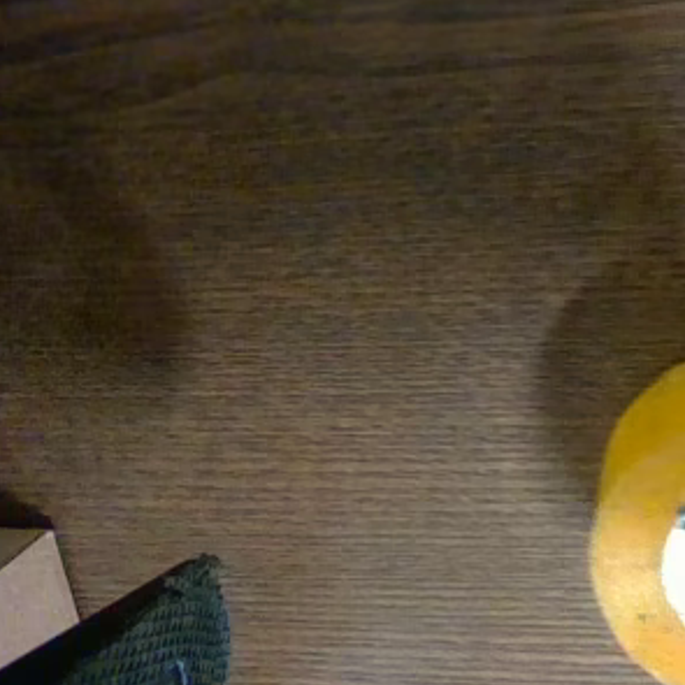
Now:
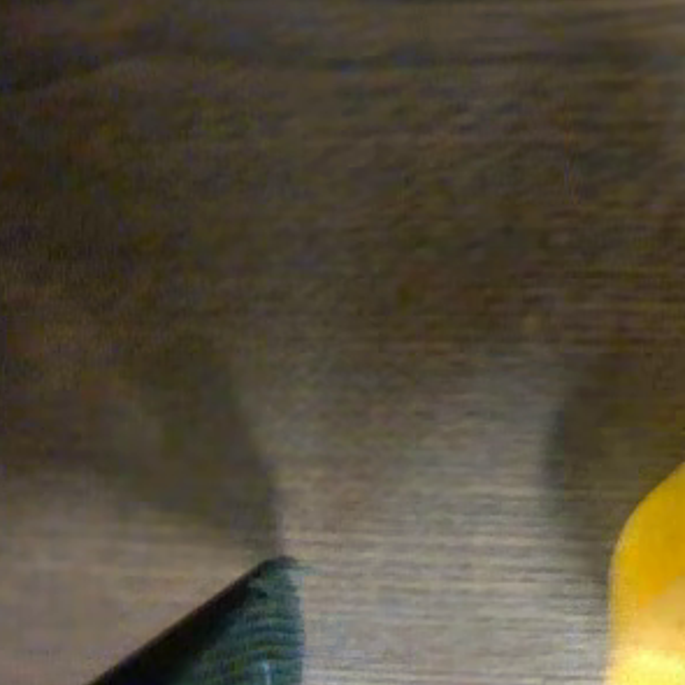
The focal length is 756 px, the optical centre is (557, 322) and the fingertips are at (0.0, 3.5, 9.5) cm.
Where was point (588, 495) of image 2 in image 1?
[595, 422]
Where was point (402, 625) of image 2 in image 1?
[445, 545]
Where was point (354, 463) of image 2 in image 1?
[400, 402]
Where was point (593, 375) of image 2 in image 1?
[594, 318]
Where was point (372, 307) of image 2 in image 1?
[415, 268]
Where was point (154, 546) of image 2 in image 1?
[237, 482]
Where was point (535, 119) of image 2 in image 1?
[541, 109]
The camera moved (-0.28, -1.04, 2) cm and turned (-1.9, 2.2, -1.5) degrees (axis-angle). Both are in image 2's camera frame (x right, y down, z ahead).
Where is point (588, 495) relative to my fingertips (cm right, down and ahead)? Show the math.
Match in image 1: (595, 422)
Lens distortion: small
With the camera's turn undone = (595, 422) rotated by (1.9, -2.2, 1.5) degrees = (564, 397)
Shift in y = 397 - 495 = -98 px
Pixels from centre = 397 - 322 = 75 px
Depth = (focal length × move down - pixels from centre × move ahead) / shift = (756 × (-1.04) - 75 × 2) / (-98) = (-786.24 - 150) / (-98) = -936.24 / (-98) = 9.6 cm
Right of the camera = (x - centre x) × depth / focal length = (588 - 557) × 9.6 / 756 = 0.4 cm
Down from the camera = (y - centre y) × depth / focal length = (495 - 322) × 9.6 / 756 = 2.2 cm
From the fingertips = (right, down, depth) - fingertips = (0.4, 2.2, 9.6) - (0.0, 3.5, 9.5) = (0.4, -1.3, 0.1) cm
Would closing now pinch that exact spot? maybe
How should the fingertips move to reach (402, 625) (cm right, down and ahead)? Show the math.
Match in image 1: (445, 545)
Lens distortion: small
With the camera's turn undone = (445, 545) rotated by (1.9, -2.2, 1.5) degrees = (411, 516)
Shift in y = 516 - 625 = -109 px
Pixels from centre = 516 - 322 = 194 px
Depth = (focal length × move down - pixels from centre × move ahead) / shift = (756 × (-1.04) - 194 × 2) / (-109) = (-786.24 - 388) / (-109) = -1174.24 / (-109) = 10.8 cm
Right of the camera = (x - centre x) × depth / focal length = (402 - 557) × 10.8 / 756 = -2.2 cm
Down from the camera = (y - centre y) × depth / focal length = (625 - 322) × 10.8 / 756 = 4.3 cm
From the fingertips = (right, down, depth) - fingertips = (-2.2, 4.3, 10.8) - (0.0, 3.5, 9.5) = (-2.2, 0.8, 1.3) cm
Would closing now pinch that exact spot? maybe
